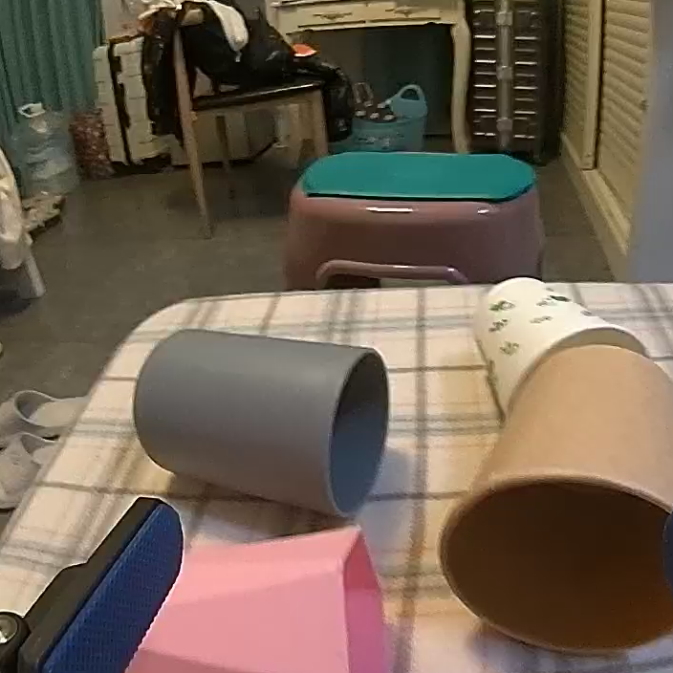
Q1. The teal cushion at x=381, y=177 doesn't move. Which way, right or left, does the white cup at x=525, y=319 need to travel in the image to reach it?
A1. Left

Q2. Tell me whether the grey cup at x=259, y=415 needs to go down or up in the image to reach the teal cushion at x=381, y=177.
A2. Up

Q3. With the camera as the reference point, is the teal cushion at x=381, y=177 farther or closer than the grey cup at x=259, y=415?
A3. Farther

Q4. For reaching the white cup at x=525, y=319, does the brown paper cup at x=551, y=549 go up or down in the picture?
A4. Up

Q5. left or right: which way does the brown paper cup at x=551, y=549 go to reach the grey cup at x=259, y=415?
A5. Left

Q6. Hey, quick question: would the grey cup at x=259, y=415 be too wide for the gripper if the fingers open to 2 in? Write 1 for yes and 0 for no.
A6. 1

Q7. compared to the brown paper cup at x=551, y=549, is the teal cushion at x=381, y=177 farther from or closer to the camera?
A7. Farther

